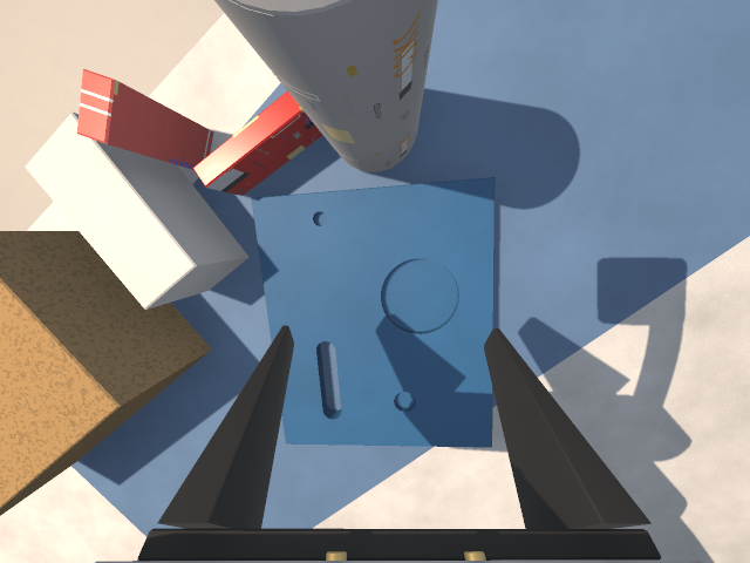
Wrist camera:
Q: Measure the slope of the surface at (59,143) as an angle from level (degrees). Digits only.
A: 0
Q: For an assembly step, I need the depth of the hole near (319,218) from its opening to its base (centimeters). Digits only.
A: 0.4
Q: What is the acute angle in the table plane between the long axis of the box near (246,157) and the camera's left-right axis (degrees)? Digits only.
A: 32
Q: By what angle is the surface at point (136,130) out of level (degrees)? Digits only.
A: 90
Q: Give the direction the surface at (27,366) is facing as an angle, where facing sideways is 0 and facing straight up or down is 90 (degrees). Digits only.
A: 90
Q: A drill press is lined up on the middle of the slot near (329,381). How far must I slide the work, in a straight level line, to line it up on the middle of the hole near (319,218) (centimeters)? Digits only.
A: 11.2
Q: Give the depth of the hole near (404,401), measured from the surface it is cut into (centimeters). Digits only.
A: 0.4
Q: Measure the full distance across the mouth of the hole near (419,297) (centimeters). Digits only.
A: 5.0
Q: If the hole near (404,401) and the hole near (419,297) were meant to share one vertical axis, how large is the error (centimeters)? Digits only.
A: 7.5
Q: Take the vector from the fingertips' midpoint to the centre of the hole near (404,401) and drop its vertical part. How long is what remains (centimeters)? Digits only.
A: 6.9
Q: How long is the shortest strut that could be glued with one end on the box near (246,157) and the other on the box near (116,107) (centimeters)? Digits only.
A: 1.9
